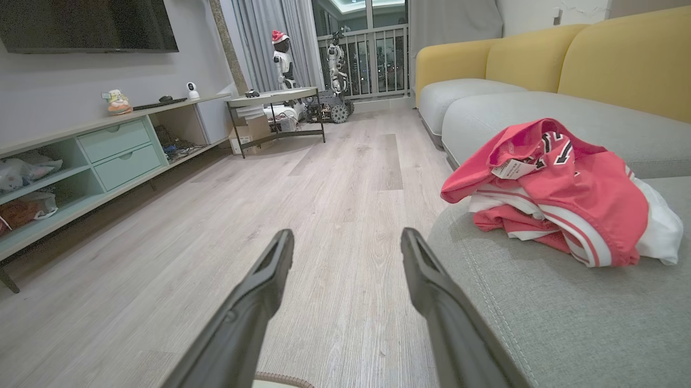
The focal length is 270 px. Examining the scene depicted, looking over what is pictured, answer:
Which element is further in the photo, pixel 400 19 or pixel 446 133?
pixel 400 19

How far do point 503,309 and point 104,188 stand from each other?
5.905ft

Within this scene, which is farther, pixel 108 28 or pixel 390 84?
pixel 390 84

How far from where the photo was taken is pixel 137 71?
199.4 cm

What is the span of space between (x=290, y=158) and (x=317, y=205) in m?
0.945

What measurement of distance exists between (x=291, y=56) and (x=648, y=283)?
151.69 inches

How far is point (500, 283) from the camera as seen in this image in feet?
1.063

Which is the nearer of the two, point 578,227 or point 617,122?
point 578,227

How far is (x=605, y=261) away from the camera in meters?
0.273

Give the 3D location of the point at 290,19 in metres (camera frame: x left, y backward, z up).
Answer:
(0.692, -3.376, 2.206)

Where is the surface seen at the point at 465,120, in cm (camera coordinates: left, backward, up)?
(-56.8, -127.3, 34.9)

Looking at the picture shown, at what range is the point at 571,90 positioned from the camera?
1.406m

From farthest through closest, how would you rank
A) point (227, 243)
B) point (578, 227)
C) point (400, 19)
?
point (400, 19)
point (227, 243)
point (578, 227)

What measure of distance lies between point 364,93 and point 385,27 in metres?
0.885

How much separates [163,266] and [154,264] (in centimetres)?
5.8

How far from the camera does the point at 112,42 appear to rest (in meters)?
1.757

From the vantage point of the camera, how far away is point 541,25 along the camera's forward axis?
2.194 metres

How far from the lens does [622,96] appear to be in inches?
41.71

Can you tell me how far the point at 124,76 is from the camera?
1898mm

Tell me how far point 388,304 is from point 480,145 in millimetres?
685

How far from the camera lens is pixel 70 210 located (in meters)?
1.251

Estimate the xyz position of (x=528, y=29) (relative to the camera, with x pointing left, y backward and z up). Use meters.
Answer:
(-1.660, -2.403, 1.497)

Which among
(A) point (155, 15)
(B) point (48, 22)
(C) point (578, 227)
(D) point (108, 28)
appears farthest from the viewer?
(A) point (155, 15)
